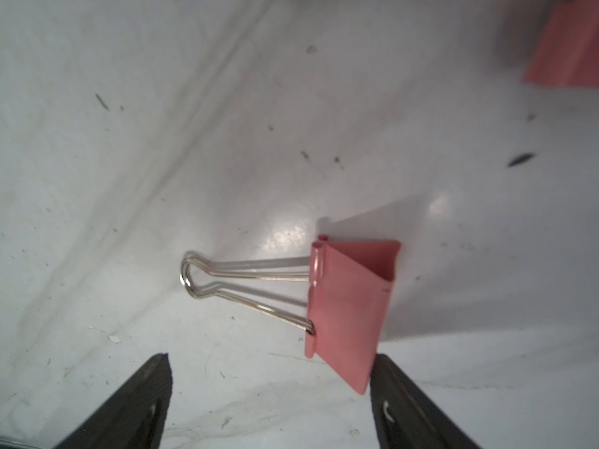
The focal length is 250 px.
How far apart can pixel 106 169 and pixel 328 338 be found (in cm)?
9.9

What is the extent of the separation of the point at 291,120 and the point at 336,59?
0.053 feet

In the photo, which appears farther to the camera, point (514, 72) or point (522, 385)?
point (522, 385)

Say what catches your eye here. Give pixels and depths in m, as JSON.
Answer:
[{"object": "pink binder clip", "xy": [348, 302], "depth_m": 0.087}]

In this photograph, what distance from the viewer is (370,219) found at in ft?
0.26

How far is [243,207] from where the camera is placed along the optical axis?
0.264 ft

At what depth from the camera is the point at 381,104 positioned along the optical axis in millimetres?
63

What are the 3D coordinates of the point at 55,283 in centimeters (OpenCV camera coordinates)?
(-12.7, 2.9, 11.7)

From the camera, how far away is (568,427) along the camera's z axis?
11.1cm

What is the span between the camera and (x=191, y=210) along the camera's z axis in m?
0.08

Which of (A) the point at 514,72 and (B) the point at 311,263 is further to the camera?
(B) the point at 311,263

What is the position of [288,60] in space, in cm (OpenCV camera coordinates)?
(-0.3, -3.6, 6.0)

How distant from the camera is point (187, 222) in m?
0.09

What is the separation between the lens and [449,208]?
74mm

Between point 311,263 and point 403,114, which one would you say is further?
point 311,263

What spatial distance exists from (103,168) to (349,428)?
16.2 centimetres

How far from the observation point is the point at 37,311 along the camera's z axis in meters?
0.13

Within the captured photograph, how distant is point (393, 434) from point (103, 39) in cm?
13.8
